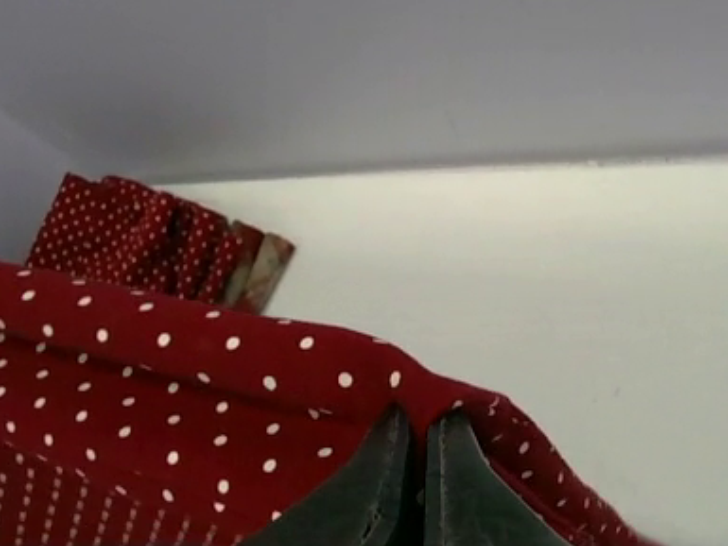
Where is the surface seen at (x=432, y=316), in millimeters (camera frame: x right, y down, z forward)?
(62, 38, 654)

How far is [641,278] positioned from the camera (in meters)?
0.567

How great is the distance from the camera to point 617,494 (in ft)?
1.609

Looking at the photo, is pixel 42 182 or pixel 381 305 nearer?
pixel 381 305

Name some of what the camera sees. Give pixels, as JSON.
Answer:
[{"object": "fabric", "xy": [89, 373]}]

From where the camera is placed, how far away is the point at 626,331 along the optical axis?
55.0 centimetres

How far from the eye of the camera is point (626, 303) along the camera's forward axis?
562 mm

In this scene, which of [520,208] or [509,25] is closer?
[509,25]

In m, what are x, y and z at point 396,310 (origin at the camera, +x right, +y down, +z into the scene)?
(0.031, 0.034, 0.678)

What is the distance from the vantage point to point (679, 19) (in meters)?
0.454

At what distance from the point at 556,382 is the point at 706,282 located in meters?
0.138

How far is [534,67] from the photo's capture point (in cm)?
53.8

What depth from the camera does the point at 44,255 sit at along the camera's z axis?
80.5cm

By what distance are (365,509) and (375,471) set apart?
14 mm

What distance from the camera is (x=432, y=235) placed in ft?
2.310

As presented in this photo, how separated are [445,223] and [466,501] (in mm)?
623

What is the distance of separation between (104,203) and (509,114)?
1.439ft

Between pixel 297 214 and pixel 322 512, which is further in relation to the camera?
pixel 297 214
